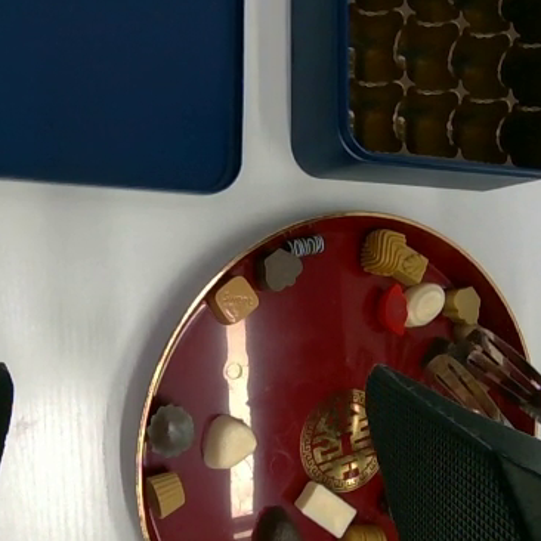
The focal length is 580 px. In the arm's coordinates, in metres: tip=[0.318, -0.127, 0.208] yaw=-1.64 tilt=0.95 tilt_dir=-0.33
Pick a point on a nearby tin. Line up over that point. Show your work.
Nearby tin: pixel (318, 86)
Where the gripper would land: (74, 350)
Gap right in the image ≈ 0.136 m
Gap up in the image ≈ 0.158 m
Image right, in the arm's axes = (cos(yaw), sin(yaw)) = (cos(-1.64), sin(-1.64)) = (-0.069, -0.998)
Image up, in the arm's axes = (-sin(yaw), cos(yaw)) = (0.998, -0.069)
Move = gap right · image right + gap up · image up = 0.136 · (-0.069, -0.998) + 0.158 · (0.998, -0.069) = (0.148, -0.147) m
Goal = tip + move = (0.318, -0.127) + (0.148, -0.147) = (0.466, -0.274) m
Distance to move = √(0.148² + (-0.147)²) = 0.209 m
Already lined up (within 0.02 m)? 0.209 ≥ 0.02, so no
